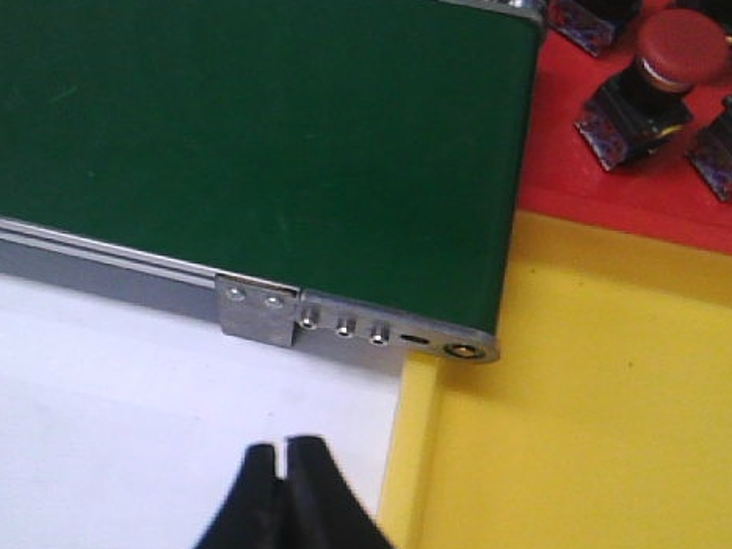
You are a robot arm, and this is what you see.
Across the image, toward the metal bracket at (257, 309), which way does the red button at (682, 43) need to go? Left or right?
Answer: Left
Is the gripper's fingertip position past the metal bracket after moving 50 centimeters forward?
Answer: Yes
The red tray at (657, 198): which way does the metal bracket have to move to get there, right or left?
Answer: Right
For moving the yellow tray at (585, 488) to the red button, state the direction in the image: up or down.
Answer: Up
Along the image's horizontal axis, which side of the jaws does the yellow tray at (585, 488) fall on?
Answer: Right
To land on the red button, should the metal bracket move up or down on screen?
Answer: Up
